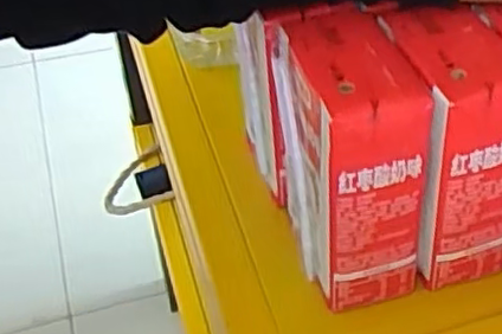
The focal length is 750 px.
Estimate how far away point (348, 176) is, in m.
0.291
